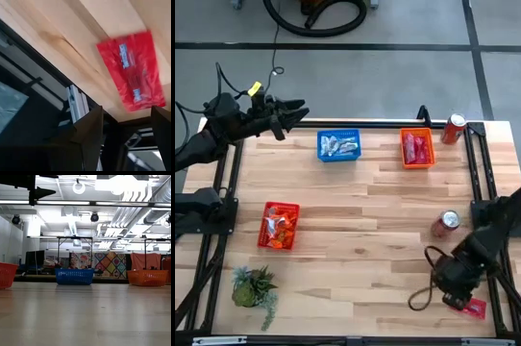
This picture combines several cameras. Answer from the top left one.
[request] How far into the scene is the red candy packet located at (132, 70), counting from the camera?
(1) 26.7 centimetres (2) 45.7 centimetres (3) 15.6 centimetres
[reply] (3)
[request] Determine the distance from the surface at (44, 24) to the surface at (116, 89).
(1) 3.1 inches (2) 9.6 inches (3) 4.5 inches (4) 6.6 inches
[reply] (3)
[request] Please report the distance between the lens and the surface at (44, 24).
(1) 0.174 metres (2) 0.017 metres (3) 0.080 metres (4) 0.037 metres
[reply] (1)
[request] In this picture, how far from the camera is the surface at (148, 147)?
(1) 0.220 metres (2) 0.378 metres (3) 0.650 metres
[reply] (1)
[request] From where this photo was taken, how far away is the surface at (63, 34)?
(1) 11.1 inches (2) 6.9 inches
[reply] (2)
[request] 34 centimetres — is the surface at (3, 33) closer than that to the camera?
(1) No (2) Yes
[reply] (2)
